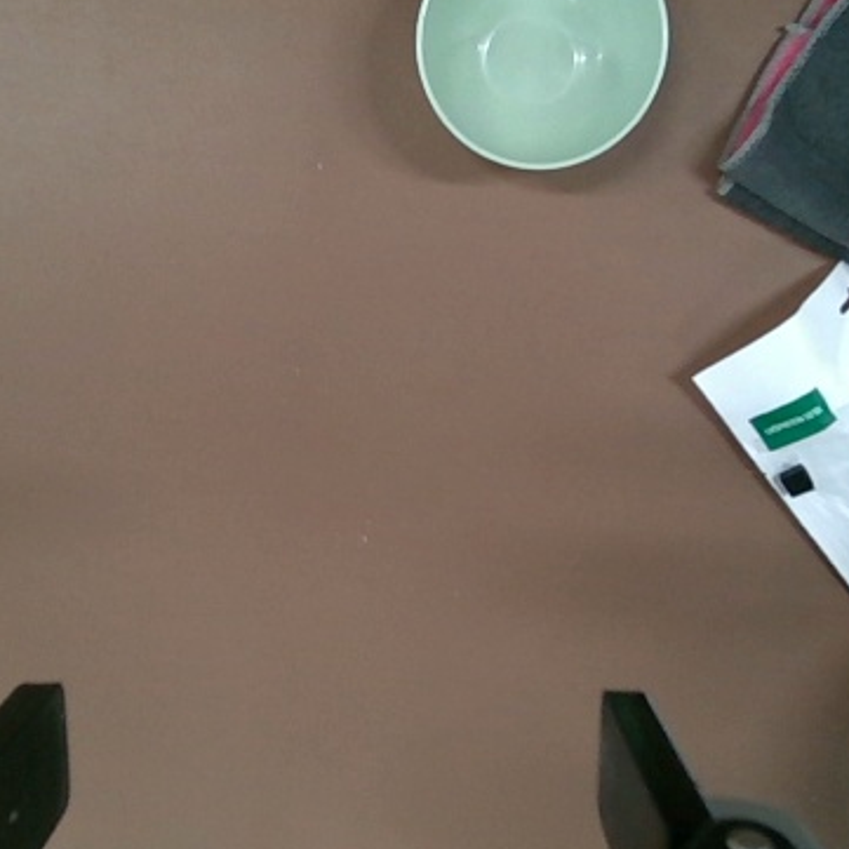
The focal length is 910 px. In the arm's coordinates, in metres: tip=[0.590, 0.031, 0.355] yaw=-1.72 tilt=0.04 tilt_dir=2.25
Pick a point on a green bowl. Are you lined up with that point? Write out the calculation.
Green bowl: at (542, 38)
Where the gripper would land: (393, 392)
Offset right in the picture ~ 0.082 m
Offset up in the picture ~ 0.189 m
Picture right, in the arm's axes = (cos(yaw), sin(yaw)) = (cos(-1.72), sin(-1.72)) = (-0.149, -0.989)
Picture up, in the arm's axes = (-sin(yaw), cos(yaw)) = (0.989, -0.149)
Move = offset right * picture right + offset up * picture up = 0.082 * (-0.149, -0.989) + 0.189 * (0.989, -0.149) = (0.175, -0.109) m
Goal = tip + move = (0.590, 0.031) + (0.175, -0.109) = (0.765, -0.078) m
Distance to move = sqrt(0.175**2 + (-0.109)**2) = 0.206 m
Lined up (within 0.02 m)? 0.206 >= 0.02, so no
